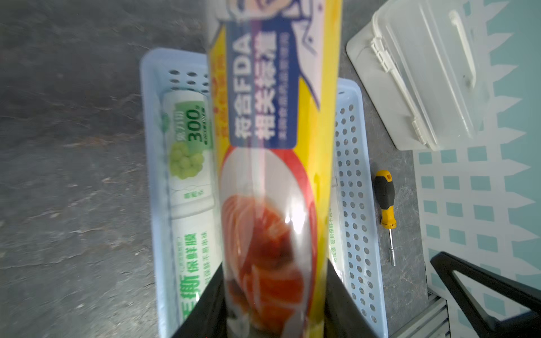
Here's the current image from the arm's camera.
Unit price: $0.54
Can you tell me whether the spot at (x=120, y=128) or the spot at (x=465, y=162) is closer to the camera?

That's the spot at (x=120, y=128).

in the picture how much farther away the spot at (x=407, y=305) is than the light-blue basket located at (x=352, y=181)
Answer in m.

About 0.126 m.

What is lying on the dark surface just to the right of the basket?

It is a small screwdriver.

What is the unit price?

$0.54

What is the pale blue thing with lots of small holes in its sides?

It is a plastic basket.

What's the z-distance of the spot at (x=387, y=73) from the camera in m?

The spot at (x=387, y=73) sits about 0.338 m away.

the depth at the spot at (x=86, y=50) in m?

It's roughly 0.198 m from the lens.

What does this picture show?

A yellow, white and blue package is held up close to the camera above a pale plastic basket of boxes, with other household items on a dark grey surface.

